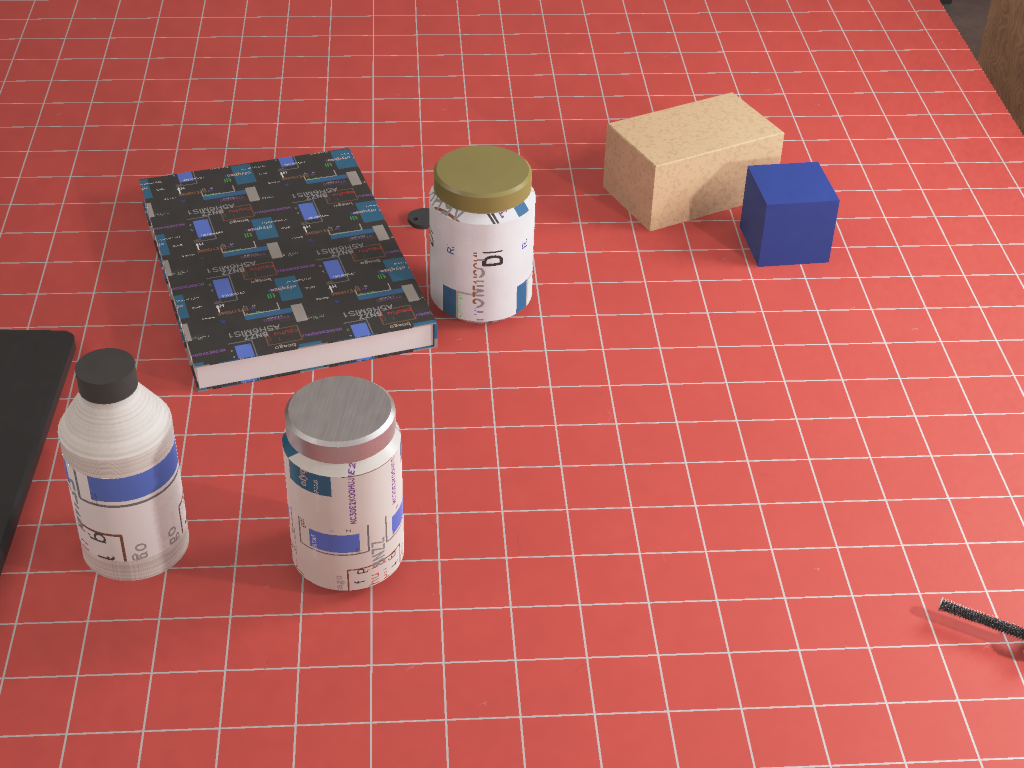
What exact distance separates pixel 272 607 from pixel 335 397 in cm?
12.3

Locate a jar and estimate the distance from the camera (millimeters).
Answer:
(481, 233), 1007 millimeters

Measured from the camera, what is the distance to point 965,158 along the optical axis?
1.239 m

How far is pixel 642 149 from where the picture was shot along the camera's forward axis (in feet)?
3.711

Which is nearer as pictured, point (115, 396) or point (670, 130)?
point (115, 396)

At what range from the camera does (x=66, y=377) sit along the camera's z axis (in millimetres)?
1001

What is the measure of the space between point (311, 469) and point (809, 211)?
1.468ft

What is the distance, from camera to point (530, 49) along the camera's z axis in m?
1.365

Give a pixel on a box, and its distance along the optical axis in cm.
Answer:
(687, 159), 112.4 cm

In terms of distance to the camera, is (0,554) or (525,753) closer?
(525,753)

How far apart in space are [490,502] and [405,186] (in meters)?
0.348

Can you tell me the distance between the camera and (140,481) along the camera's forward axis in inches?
32.64

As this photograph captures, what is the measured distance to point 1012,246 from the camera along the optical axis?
3.755 ft

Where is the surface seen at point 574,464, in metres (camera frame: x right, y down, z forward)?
(0.037, 0.048, 0.951)

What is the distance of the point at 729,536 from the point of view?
35.69 inches

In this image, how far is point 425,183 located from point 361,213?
0.286ft

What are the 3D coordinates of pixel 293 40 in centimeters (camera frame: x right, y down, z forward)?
(-18.7, -29.5, 136.8)

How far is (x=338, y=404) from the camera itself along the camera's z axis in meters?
0.821

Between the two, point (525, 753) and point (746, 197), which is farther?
point (746, 197)
